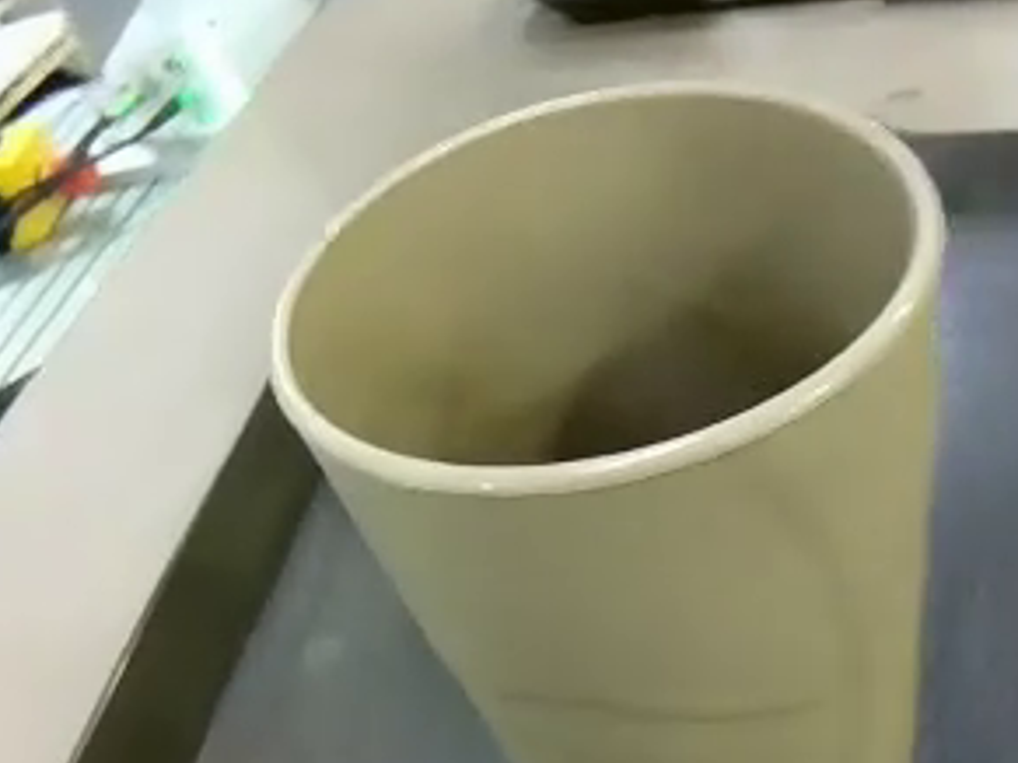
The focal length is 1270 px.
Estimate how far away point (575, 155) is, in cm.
19.0
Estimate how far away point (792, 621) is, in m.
0.15
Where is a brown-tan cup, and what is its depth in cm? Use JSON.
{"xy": [606, 362], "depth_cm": 21.3}
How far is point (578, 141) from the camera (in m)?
0.19
